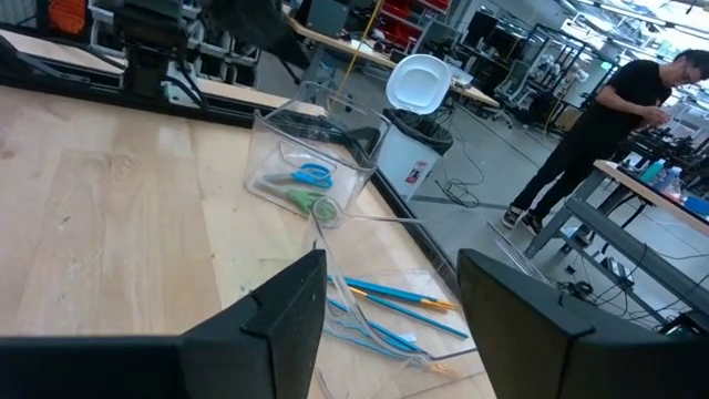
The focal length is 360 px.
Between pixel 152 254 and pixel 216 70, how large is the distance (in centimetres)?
209.3

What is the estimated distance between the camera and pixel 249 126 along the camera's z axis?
640mm

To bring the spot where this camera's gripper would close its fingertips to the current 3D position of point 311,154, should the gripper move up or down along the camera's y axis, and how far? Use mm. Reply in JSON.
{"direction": "up", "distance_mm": 77}

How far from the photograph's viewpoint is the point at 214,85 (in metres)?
0.699

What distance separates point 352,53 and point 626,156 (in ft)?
6.466

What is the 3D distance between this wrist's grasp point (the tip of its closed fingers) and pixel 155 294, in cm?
28.6

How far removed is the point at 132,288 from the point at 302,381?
296 millimetres

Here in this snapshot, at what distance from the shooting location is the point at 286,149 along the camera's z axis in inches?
17.91

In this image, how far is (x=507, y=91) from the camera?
5355 millimetres

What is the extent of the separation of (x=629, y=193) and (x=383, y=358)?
2.946 meters

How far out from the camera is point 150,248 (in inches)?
13.81

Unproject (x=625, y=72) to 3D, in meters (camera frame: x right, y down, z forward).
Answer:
(1.777, -0.851, 2.351)

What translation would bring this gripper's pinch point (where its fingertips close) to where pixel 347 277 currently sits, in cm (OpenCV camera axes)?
(-2.2, 7.3, 31.9)

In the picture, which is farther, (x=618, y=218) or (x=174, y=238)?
(x=618, y=218)

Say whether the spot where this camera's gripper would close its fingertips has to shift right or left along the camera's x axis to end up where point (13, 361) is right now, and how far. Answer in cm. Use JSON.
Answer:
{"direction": "left", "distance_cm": 4.4}

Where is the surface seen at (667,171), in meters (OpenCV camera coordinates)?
(1.810, -0.174, 2.070)

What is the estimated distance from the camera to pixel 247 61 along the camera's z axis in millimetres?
2187

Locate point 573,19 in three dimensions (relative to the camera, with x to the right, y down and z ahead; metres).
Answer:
(2.924, -2.454, 4.799)

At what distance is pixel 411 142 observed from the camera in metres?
2.072

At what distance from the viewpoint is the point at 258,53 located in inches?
86.41

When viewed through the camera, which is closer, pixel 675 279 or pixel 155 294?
pixel 155 294

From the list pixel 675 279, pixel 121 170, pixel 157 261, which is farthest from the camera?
pixel 675 279

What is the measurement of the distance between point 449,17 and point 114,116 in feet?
17.921

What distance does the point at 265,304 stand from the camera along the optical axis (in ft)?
0.229

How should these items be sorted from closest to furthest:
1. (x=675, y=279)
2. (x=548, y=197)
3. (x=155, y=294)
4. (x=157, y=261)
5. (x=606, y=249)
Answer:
(x=155, y=294) < (x=157, y=261) < (x=675, y=279) < (x=606, y=249) < (x=548, y=197)

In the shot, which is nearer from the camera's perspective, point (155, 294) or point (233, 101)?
point (155, 294)

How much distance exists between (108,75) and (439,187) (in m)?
2.677
